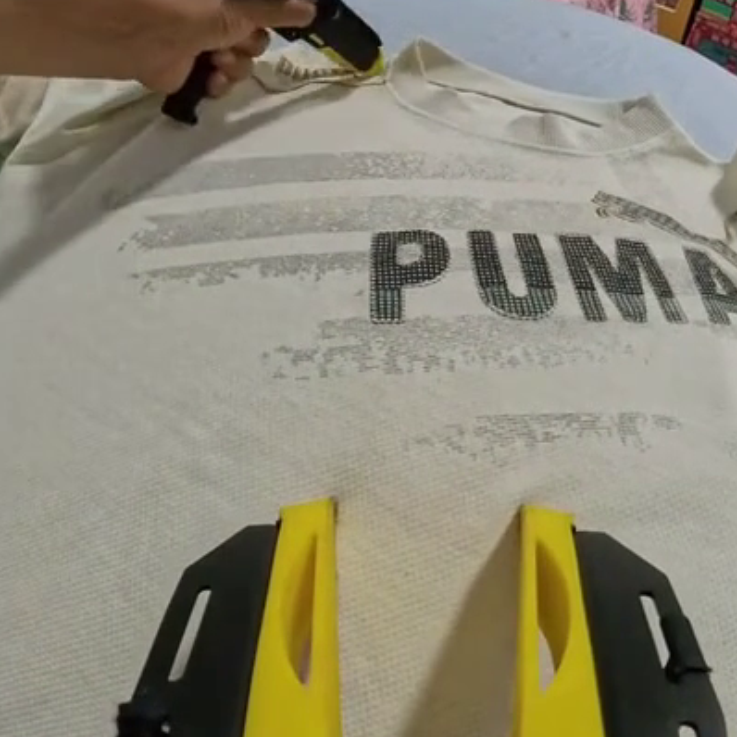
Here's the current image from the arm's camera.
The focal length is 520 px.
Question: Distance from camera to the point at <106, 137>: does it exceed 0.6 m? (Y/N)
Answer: N

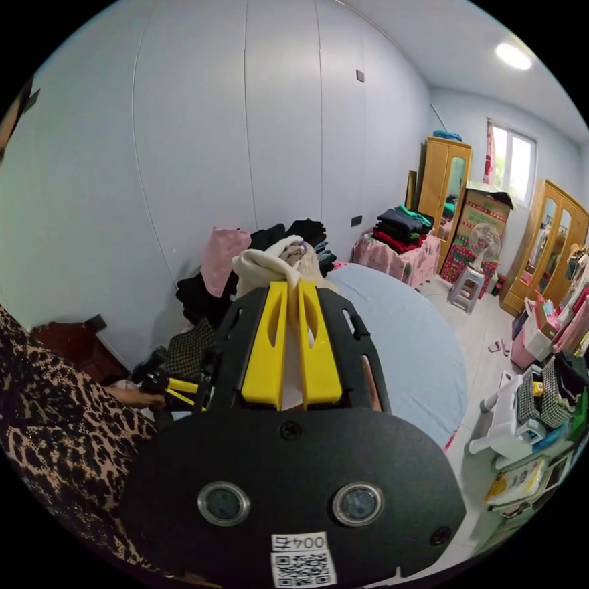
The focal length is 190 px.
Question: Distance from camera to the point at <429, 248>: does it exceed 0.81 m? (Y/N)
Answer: Y

